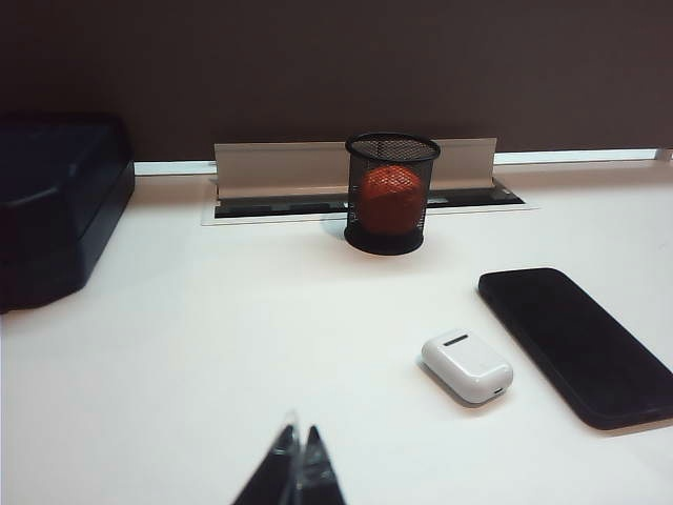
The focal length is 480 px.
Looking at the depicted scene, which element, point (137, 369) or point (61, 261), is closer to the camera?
point (137, 369)

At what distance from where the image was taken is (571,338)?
1.146 ft

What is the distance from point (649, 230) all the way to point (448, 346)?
35.9 centimetres

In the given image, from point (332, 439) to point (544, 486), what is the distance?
116mm

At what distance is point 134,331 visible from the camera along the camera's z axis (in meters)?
0.354

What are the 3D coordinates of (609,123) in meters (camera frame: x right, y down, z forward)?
(0.383, -0.189, 0.697)

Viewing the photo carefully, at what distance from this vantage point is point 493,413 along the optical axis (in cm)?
29.8

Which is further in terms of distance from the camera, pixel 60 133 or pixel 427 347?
pixel 60 133

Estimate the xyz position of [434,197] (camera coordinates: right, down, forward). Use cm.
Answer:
(11.3, -7.1, 60.3)

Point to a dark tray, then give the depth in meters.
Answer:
(53, 201), 0.354 meters

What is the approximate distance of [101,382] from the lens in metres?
0.309

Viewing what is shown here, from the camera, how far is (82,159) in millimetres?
409

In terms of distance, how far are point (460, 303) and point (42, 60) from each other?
0.508 metres

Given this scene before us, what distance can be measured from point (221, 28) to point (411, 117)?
0.256 m

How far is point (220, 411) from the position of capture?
29.2 centimetres

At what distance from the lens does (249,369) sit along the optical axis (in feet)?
1.062

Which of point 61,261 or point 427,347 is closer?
point 427,347

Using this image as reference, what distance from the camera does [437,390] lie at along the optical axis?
1.027ft
